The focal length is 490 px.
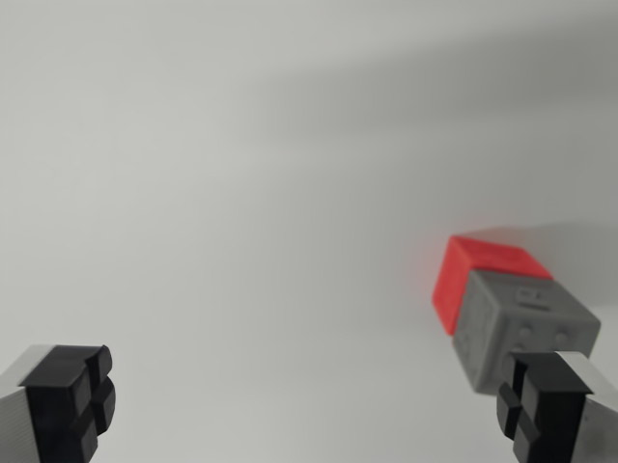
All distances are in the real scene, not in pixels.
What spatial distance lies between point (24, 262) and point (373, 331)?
269mm

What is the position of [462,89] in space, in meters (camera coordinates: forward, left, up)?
(0.326, -0.097, 0.096)

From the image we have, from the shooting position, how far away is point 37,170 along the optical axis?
0.350 m

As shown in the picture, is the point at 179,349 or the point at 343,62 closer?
the point at 343,62

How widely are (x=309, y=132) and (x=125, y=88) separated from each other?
0.128 meters

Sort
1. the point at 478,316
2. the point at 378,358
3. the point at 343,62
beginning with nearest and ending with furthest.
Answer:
the point at 478,316, the point at 343,62, the point at 378,358

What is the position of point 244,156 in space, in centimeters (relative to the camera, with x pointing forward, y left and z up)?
(34.3, 5.0, 5.4)

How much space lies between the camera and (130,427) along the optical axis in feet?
1.351

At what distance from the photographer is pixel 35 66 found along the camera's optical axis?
329mm

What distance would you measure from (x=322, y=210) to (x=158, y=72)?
144mm

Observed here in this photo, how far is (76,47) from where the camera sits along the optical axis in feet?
1.067

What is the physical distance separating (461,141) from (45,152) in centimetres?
28.9

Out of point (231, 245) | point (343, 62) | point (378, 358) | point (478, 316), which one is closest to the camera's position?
point (478, 316)

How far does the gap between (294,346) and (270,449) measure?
100 mm

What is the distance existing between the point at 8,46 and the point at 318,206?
0.233 meters

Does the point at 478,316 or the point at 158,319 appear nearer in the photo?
the point at 478,316

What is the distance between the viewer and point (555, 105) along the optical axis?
12.89 inches

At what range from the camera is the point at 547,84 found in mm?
324

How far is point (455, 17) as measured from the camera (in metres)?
0.314

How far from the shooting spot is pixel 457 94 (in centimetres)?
32.7

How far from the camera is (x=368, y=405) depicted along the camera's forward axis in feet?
1.310

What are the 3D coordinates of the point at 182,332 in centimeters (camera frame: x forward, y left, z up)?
(38.4, 10.4, -7.8)
